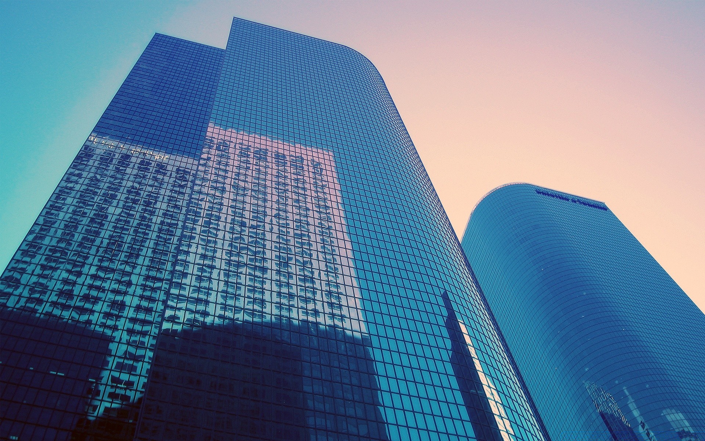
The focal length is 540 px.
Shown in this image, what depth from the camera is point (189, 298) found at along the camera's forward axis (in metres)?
69.1

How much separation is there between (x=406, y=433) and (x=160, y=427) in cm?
2618

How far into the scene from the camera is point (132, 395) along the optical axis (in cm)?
6594

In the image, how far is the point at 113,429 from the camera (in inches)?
2448

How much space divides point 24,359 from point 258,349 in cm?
2805

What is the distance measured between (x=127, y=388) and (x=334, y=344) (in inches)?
1030

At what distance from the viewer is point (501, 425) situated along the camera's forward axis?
65062 millimetres

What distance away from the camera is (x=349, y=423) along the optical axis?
5944cm

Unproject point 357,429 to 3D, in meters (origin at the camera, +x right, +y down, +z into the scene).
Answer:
(0.50, 22.94, 58.97)

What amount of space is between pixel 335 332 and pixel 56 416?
3354 centimetres

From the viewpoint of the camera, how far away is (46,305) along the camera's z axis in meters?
73.4

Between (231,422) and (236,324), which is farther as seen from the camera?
(236,324)

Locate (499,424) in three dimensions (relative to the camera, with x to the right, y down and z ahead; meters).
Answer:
(17.87, 24.73, 65.06)

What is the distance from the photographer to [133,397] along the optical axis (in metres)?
65.8

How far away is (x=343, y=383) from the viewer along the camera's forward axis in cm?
6397

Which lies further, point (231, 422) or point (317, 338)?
point (317, 338)

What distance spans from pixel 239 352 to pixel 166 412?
1093 cm

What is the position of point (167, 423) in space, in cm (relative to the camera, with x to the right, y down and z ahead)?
(-1871, 2061, 5444)

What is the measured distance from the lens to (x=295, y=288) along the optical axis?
75812 millimetres

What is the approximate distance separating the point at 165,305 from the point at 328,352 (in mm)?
21264

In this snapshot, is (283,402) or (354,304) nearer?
(283,402)
